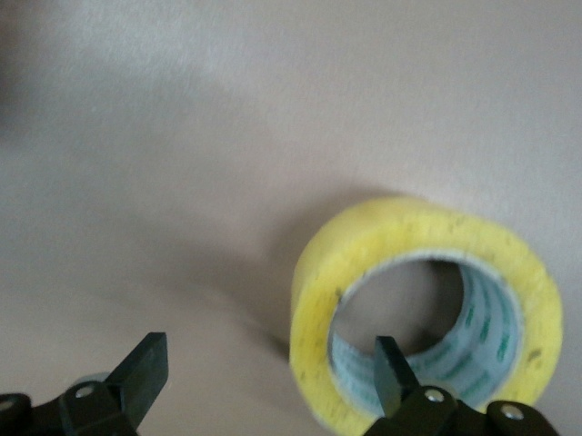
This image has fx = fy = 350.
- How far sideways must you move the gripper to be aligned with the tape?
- Looks like 10.3 cm to the right.
